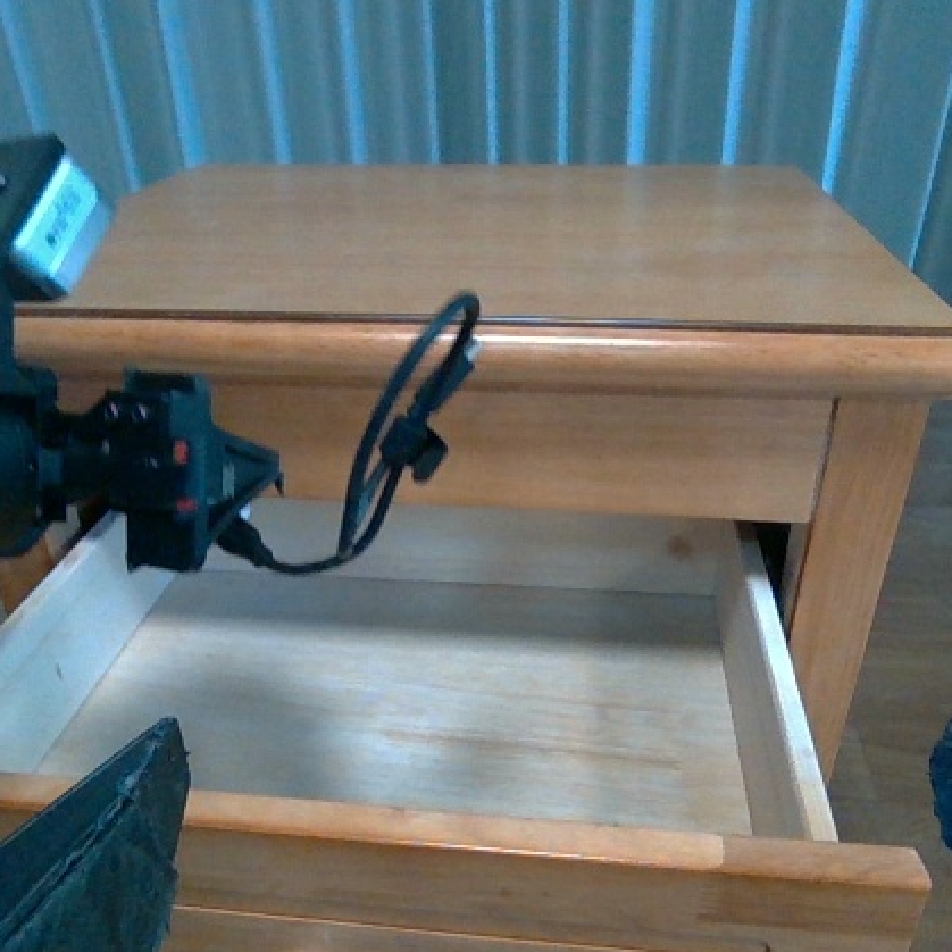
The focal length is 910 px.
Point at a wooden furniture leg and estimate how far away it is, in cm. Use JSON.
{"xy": [839, 555], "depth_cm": 41.3}
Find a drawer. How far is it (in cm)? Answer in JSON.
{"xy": [505, 778], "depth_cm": 42.5}
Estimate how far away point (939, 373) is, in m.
0.355
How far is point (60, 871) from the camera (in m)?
0.076
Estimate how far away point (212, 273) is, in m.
0.445
